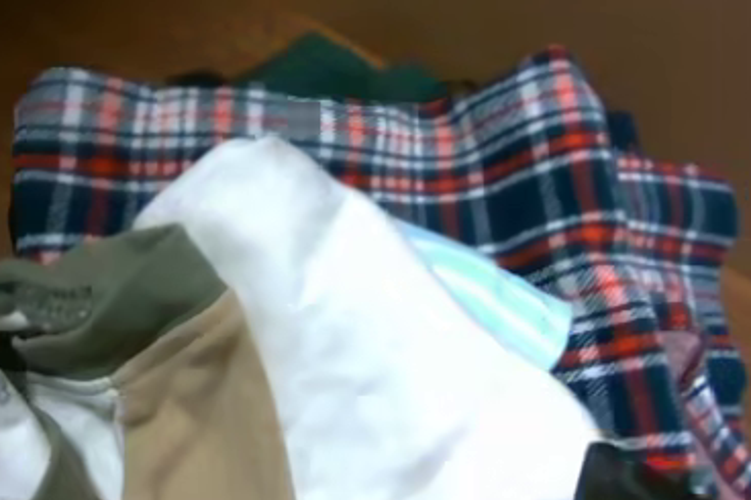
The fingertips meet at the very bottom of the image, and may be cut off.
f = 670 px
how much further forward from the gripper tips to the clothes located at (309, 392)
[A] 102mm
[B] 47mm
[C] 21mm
B
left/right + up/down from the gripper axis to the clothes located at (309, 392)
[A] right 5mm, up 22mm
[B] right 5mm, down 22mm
B
